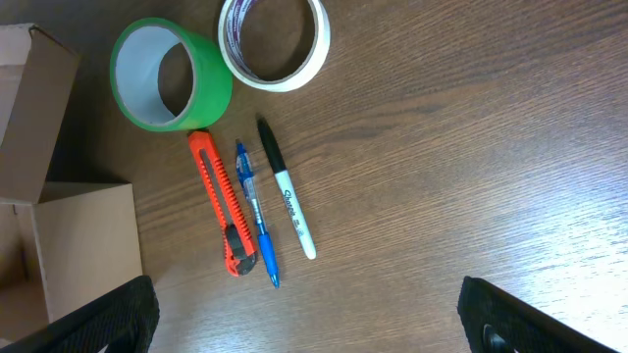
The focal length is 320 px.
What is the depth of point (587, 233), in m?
0.24
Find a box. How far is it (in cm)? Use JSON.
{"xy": [37, 62], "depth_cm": 25.0}
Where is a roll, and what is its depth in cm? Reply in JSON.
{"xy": [153, 34], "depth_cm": 26.9}
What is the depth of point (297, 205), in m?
0.29
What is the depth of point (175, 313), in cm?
36.4
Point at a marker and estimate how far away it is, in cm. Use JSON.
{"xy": [273, 153], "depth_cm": 28.9}
